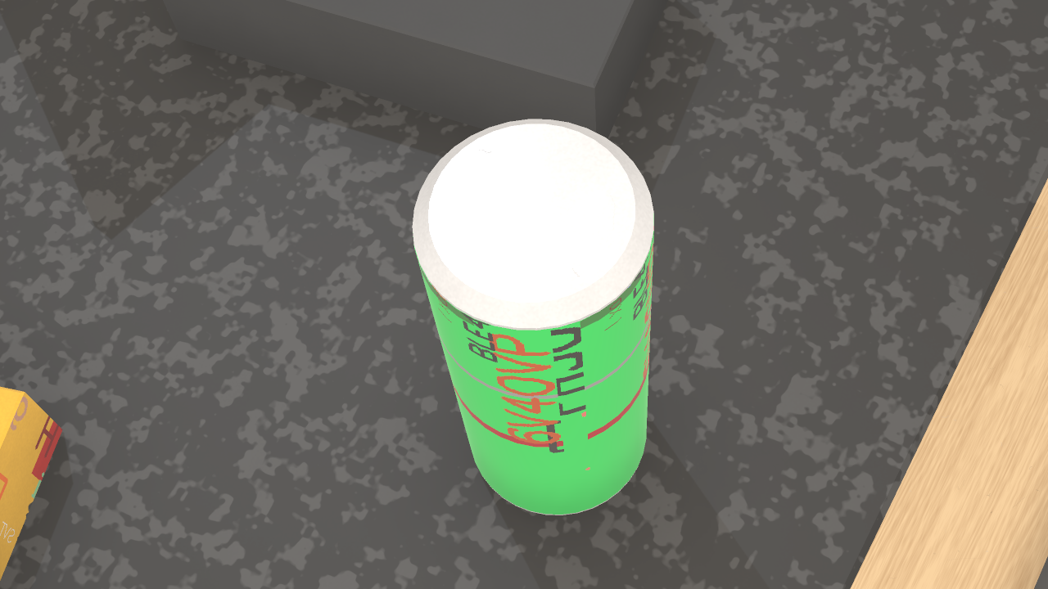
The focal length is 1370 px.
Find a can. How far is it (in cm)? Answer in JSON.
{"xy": [543, 307], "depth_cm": 28.6}
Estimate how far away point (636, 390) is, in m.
0.349
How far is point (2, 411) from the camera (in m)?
0.395
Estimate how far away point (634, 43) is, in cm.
45.6
